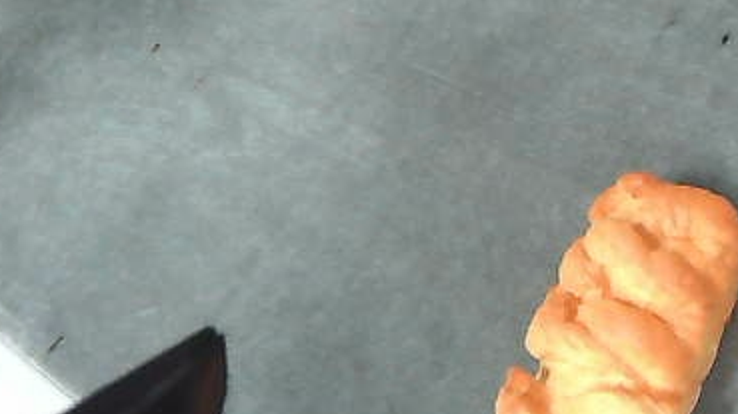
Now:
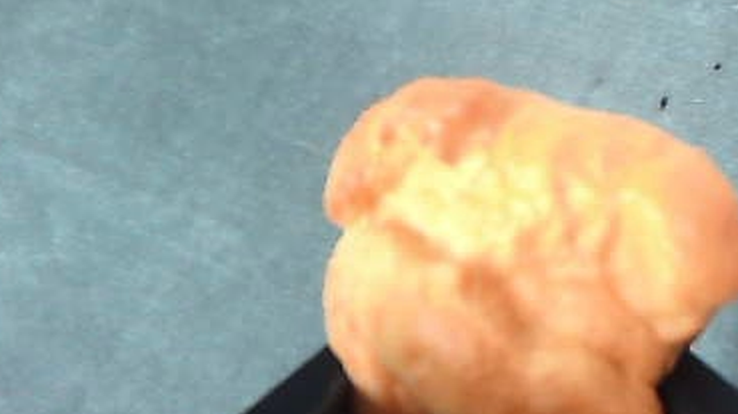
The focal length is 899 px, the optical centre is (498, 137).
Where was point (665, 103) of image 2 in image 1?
[726, 39]
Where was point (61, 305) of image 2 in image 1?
[246, 188]
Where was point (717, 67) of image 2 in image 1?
out of view
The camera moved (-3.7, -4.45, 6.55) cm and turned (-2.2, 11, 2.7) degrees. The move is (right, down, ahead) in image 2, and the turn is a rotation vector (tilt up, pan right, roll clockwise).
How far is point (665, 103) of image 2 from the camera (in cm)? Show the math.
In image 1: (726, 39)
Lens distortion: small
With the camera's turn undone = (726, 39) rotated by (2.2, -11, -2.7) degrees = (544, 1)
Shift in x = 544 - 665 = -121 px
Pixels from centre = 544 - 498 = 46 px
Depth = (focal length * move right - pixels from centre * move ahead) / shift = (899 * (-3.7) - 46 * 6.55) / (-121) = (-3326.3 - 301.3) / (-121) = -3627.6 / (-121) = 30.0 cm
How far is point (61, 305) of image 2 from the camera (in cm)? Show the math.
In image 1: (246, 188)
Lens distortion: small
With the camera's turn undone = (246, 188) rotated by (2.2, -11, -2.7) degrees = (50, 173)
Shift in y = 173 - 305 = -132 px
Pixels from centre = 173 - 137 = 36 px
Depth = (focal length * move down - pixels from centre * move ahead) / shift = (899 * (-4.45) - 36 * 6.55) / (-132) = (-4000.55 - 235.8) / (-132) = -4236.35 / (-132) = 32.1 cm
